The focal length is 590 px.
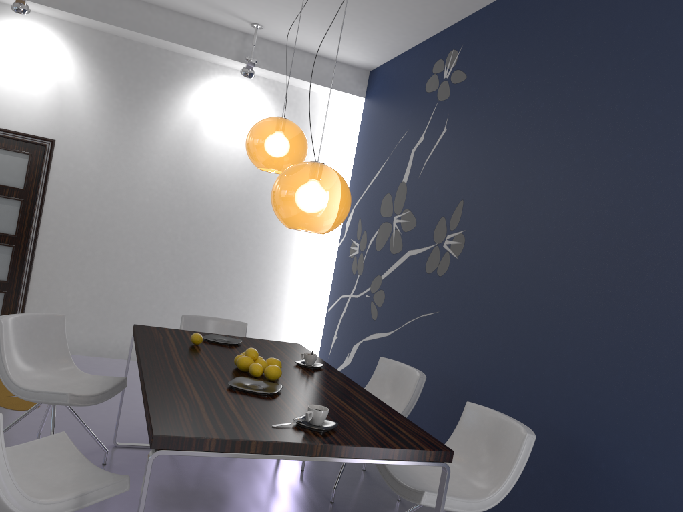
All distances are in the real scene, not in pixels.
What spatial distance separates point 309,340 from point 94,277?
240 centimetres

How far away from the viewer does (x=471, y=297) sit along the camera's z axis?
401cm

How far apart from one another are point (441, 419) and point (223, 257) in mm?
3210

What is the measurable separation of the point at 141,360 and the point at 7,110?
3.96 meters

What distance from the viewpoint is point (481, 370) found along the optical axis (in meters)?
3.78

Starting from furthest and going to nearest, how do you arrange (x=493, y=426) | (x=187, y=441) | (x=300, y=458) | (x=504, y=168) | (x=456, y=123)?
1. (x=456, y=123)
2. (x=504, y=168)
3. (x=493, y=426)
4. (x=300, y=458)
5. (x=187, y=441)

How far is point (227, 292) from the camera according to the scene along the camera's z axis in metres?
6.41

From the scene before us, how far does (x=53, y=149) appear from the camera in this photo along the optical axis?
18.8ft

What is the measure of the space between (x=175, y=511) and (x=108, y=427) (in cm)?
127

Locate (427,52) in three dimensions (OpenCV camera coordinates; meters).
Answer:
(0.77, -1.81, 5.26)

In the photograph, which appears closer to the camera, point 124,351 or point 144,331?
point 144,331

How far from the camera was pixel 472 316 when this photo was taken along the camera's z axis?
3966mm

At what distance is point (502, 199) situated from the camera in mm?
3873

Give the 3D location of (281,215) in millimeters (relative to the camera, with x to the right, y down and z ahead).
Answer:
(-261, -174, 2557)

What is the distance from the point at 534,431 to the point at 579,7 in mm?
2465

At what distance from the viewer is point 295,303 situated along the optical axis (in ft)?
22.0

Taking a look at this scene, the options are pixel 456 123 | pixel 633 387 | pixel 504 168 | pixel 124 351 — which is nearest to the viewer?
pixel 633 387

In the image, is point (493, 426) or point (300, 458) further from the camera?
point (493, 426)

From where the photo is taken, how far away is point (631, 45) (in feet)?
10.1

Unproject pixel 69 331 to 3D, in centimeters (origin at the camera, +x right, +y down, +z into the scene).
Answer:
(-270, 75, 588)

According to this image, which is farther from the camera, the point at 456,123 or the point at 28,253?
the point at 28,253

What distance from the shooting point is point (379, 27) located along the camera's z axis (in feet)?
17.2

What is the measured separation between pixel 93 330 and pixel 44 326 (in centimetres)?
263
